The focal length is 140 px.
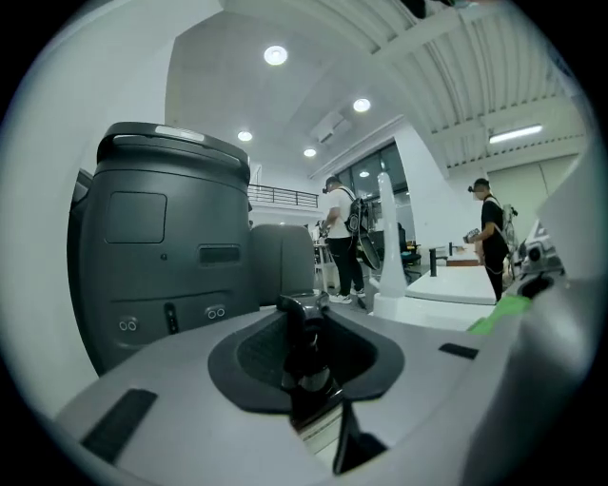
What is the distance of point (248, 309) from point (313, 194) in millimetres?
7009

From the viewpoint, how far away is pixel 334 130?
426.4 centimetres

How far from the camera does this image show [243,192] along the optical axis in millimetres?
460

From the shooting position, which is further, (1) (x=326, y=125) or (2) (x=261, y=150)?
(2) (x=261, y=150)

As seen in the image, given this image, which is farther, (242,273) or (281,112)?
(281,112)

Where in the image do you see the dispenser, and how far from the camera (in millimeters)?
(304, 358), 99 millimeters

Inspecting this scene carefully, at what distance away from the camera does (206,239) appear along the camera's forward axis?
0.339 metres

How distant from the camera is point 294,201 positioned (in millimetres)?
6444

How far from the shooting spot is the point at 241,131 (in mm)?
3853

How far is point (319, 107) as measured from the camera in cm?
333.4

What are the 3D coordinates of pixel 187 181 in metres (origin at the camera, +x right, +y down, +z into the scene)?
(-0.312, -0.165, 0.302)

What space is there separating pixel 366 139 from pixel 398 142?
114.6 centimetres

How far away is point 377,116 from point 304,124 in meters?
2.479

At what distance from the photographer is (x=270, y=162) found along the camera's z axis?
228.42 inches

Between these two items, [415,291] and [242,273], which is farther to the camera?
[415,291]

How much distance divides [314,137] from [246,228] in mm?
5756

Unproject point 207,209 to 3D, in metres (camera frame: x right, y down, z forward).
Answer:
(-0.265, -0.091, 0.345)

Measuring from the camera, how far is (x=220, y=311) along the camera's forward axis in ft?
1.127
